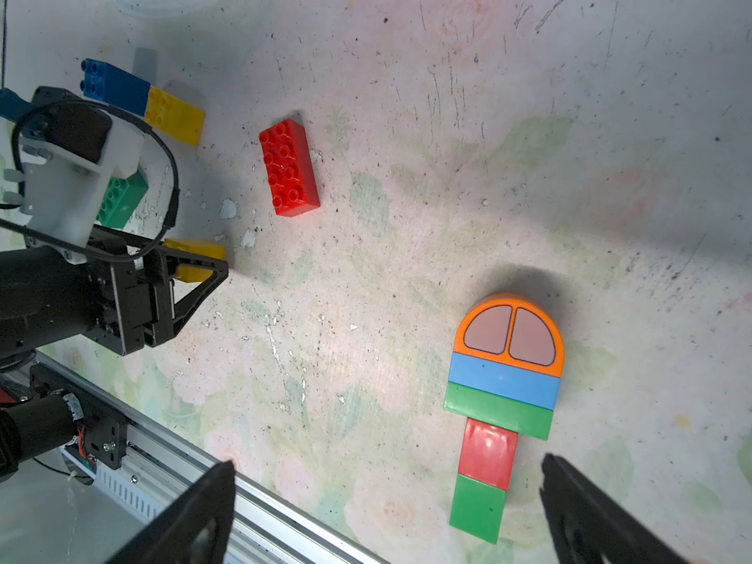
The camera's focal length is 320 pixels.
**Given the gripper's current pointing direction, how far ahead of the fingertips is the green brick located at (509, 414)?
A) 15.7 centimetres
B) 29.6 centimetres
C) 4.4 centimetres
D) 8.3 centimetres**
D

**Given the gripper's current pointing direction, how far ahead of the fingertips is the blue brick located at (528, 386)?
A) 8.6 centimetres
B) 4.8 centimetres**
A

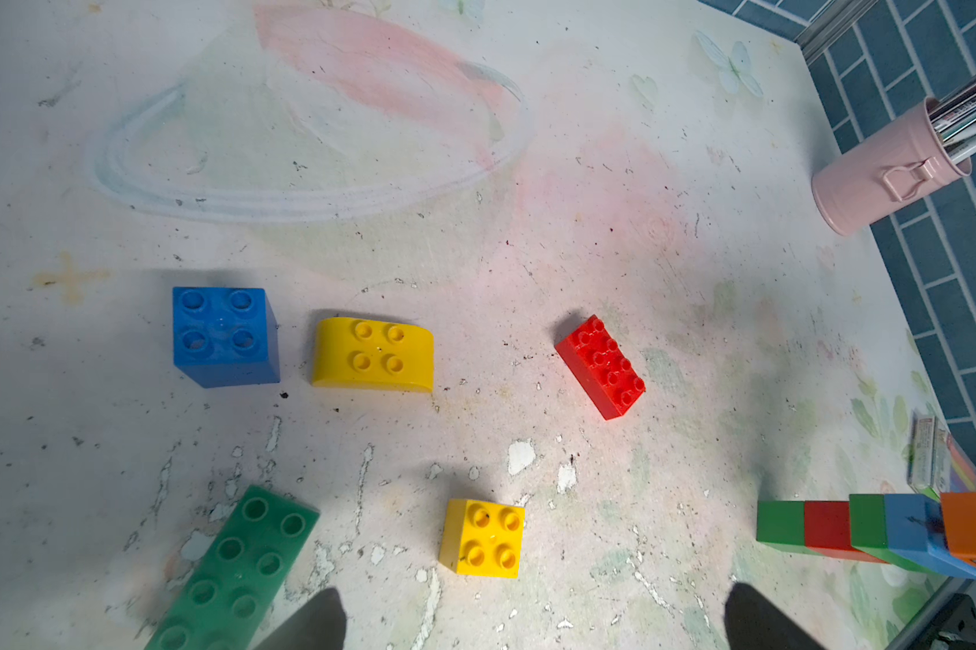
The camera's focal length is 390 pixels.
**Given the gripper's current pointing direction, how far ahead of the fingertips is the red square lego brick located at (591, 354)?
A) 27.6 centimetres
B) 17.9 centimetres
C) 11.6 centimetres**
B

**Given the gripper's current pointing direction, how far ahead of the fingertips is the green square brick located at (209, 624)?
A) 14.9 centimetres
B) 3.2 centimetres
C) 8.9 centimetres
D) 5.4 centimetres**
B

